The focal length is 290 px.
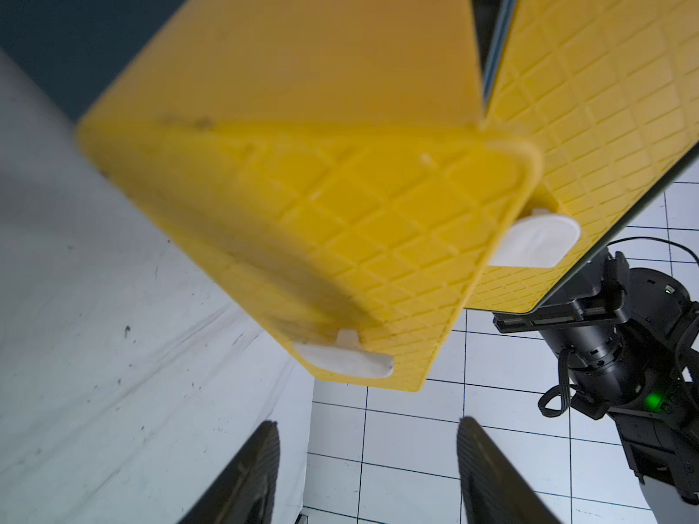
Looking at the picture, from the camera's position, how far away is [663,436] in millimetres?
229

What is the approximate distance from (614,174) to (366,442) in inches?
20.32

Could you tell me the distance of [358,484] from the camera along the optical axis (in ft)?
1.621

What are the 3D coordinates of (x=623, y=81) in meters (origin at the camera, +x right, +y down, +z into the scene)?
(0.080, -0.049, 0.083)

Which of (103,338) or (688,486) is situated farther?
(688,486)

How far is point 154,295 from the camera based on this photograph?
0.160 m

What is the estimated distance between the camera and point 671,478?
229mm

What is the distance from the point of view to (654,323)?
0.830 feet

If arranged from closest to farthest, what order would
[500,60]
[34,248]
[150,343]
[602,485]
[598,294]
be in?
[500,60]
[34,248]
[150,343]
[598,294]
[602,485]

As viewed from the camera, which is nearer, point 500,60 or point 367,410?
point 500,60

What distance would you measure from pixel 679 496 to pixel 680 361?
0.100 meters

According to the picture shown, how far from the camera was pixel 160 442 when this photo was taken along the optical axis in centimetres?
17.0

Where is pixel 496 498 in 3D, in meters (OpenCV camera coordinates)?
(0.036, 0.054, 0.070)

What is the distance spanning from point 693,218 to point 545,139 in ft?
2.159

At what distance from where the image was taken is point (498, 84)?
0.285 ft

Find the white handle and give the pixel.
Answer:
(345, 359)

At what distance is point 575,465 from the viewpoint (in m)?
0.454

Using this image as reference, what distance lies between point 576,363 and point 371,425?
1.169ft
